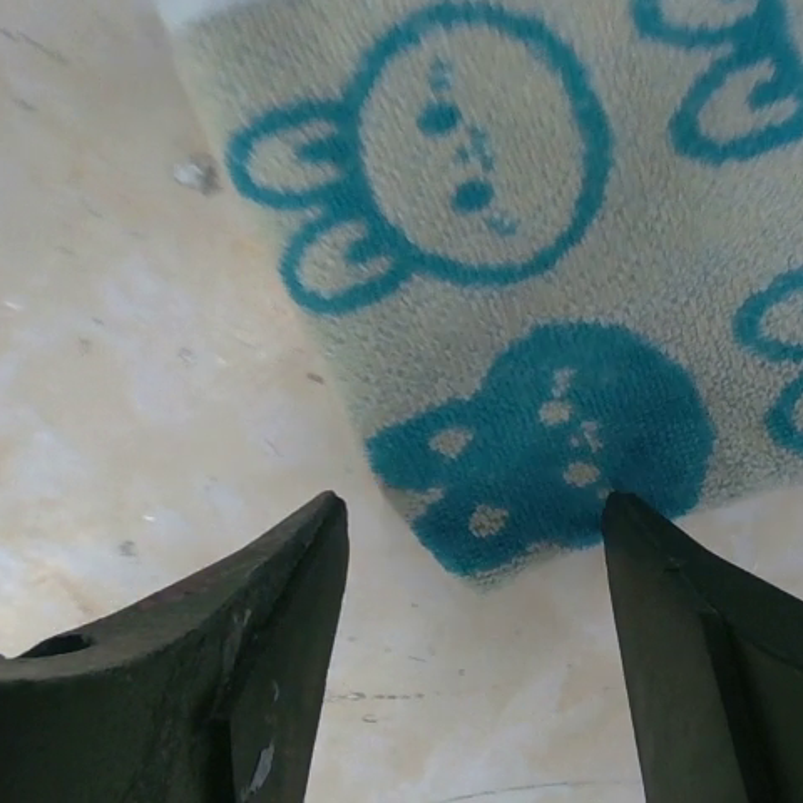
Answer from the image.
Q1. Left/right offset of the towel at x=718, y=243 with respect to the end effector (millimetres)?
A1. 45 millimetres right.

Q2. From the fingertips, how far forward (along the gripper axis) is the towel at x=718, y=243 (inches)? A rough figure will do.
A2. Around 1 inch.

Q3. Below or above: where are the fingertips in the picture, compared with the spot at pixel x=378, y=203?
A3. The fingertips appear below the spot at pixel x=378, y=203 in the picture.

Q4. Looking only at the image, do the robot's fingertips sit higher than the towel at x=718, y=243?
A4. No.

